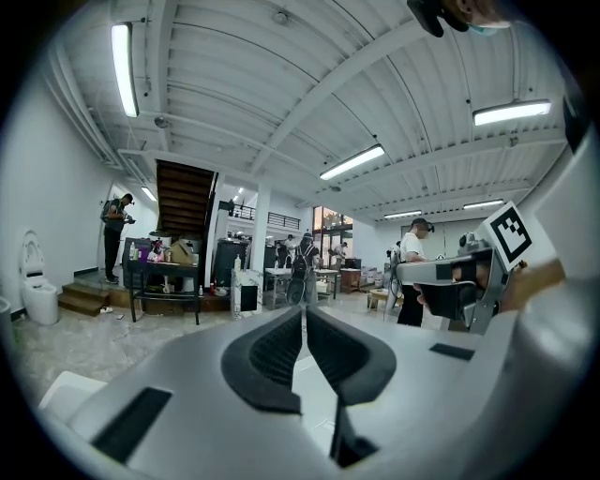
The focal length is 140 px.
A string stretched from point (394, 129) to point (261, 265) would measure 10.1 ft.
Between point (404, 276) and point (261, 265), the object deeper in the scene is point (261, 265).
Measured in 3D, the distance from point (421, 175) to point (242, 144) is 11.4 ft.
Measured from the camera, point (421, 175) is 7.4 ft away.
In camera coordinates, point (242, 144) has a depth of 6.5 ft.
